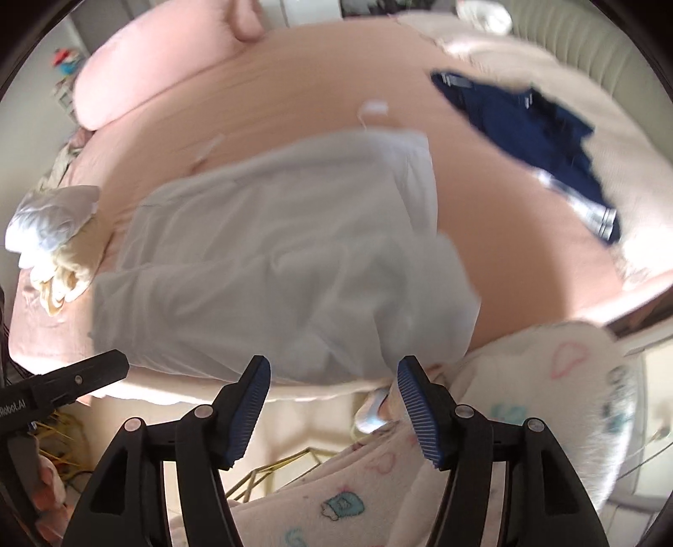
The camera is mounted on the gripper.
Input: Say whether the spot at pixel x=244, y=441 sits closer to the lens than the spot at pixel x=232, y=211 does. Answer yes or no.
Output: Yes
Input: Depth of the spot at pixel x=228, y=135 minus depth of the spot at pixel x=491, y=325 (mm)? A rough figure will do.
Output: 142
Input: Distance of the spot at pixel x=229, y=211 relative to the spot at pixel x=228, y=135 (mm)? A rough figure will do.
Output: 180
Input: What depth would a depth sensor at the camera report for the spot at pixel x=229, y=211 (mm)? A rough figure will do.
Output: 257
Input: So how far is the spot at pixel x=491, y=325 from the spot at pixel x=244, y=441 (mm)? A rough figure will do.
Output: 193
Input: What depth does the camera see the spot at pixel x=473, y=415 at (mm)? A rough figure will do.
Output: 72
Input: Please report the distance between the lens and the spot at pixel x=392, y=147. Measure in mm. A rough figure will do.
Output: 256
Input: Could you tell me how far apart the spot at pixel x=473, y=415 and the spot at pixel x=392, y=147 really are (mm)? A rough figure will do.
Output: 275
